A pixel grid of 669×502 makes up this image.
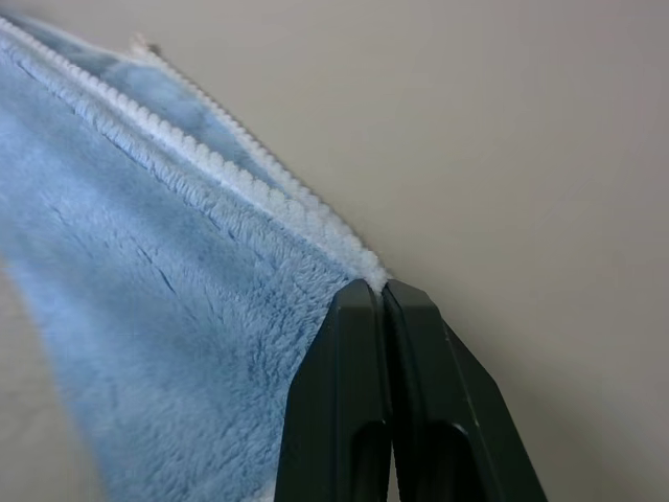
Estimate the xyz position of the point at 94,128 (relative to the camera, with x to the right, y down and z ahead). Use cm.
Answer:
(-7.9, -4.1, 13.8)

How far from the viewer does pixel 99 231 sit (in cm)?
12.2

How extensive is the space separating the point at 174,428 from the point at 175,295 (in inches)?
1.32

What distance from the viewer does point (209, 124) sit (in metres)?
0.135

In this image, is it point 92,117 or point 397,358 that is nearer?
point 397,358

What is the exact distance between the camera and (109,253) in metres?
0.119

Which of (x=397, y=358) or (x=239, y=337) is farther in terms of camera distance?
(x=239, y=337)

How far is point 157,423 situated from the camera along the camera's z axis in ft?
0.306

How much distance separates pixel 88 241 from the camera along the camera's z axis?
122 millimetres

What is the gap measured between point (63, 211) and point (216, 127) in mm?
55

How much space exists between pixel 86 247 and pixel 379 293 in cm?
9.1

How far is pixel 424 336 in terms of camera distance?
70 mm

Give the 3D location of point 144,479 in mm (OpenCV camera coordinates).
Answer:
(-40, 49, 87)

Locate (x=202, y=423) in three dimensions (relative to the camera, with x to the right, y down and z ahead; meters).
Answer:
(-0.028, 0.039, 0.092)

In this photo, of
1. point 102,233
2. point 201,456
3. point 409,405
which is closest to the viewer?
point 409,405

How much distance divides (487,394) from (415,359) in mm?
12

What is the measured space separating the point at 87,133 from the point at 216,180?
5.8 centimetres

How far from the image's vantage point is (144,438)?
92 millimetres

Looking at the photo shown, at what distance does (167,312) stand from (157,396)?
0.022 meters

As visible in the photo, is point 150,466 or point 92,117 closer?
point 150,466

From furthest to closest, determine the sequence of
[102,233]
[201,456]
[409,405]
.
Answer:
[102,233] → [201,456] → [409,405]

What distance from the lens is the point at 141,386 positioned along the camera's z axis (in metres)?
0.099

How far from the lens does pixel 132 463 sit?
9.0cm
